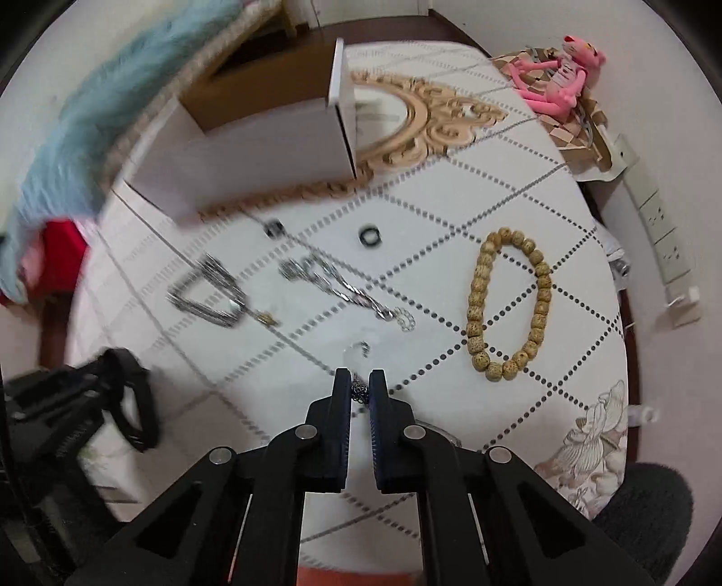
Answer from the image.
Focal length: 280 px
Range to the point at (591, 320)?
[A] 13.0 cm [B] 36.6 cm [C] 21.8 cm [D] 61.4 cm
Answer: [A] 13.0 cm
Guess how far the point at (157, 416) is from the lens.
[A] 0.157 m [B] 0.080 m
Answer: [A] 0.157 m
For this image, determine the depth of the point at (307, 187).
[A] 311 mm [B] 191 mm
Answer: [B] 191 mm
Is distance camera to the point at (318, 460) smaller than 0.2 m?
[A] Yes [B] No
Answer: [A] Yes
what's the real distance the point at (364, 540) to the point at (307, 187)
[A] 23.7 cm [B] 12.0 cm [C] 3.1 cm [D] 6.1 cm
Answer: [A] 23.7 cm
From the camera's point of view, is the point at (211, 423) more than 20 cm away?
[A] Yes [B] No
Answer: [B] No
